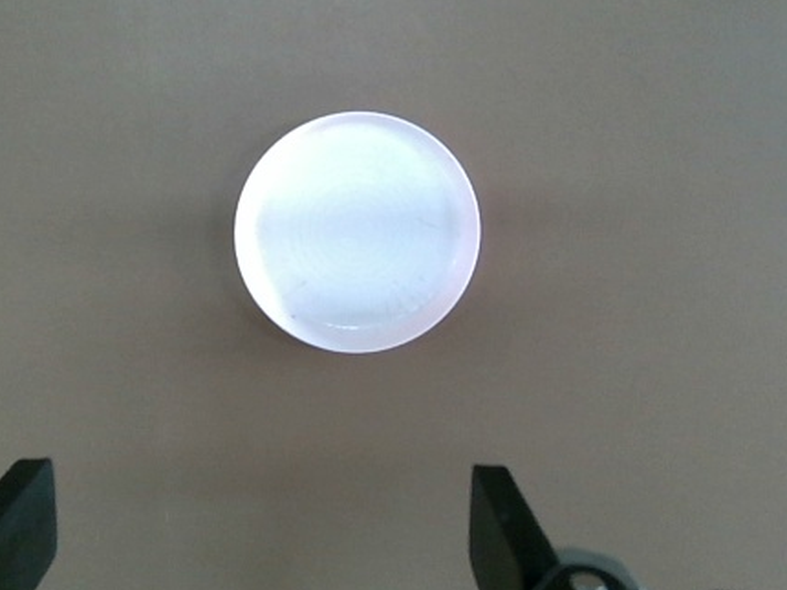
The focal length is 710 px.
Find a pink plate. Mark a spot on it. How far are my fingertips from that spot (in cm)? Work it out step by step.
Where the fingertips would meet: at (269, 480), depth ~ 16.4 cm
Pink plate: at (355, 231), depth ~ 54.8 cm
Forward = object depth - fingertip depth = 54.8 - 16.4 = 38.4 cm
Right of the fingertips ~ 4.2 cm
Down from the fingertips ~ -5.3 cm
Total distance = sqrt(forward**2 + right**2 + down**2) = sqrt(38.4**2 + 4.2**2 + (-5.3)**2) = 39.0 cm
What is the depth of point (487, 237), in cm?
55.3
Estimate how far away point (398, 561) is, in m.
0.606
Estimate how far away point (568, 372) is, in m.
0.575
